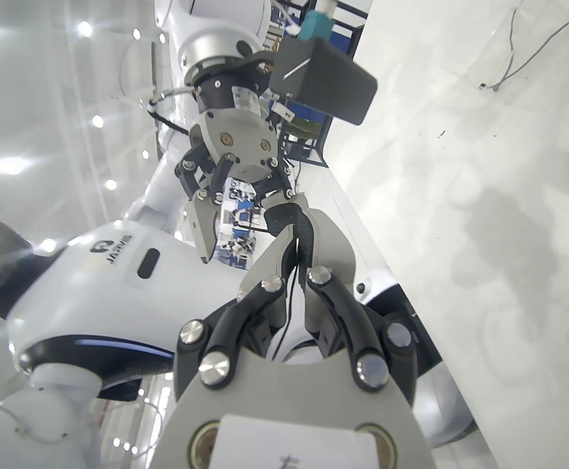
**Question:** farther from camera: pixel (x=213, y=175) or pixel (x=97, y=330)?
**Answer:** pixel (x=97, y=330)

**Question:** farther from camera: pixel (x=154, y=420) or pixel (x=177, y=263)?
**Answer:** pixel (x=154, y=420)

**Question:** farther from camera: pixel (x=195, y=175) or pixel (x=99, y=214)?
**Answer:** pixel (x=99, y=214)

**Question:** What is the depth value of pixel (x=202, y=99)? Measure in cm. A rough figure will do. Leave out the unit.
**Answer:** 18

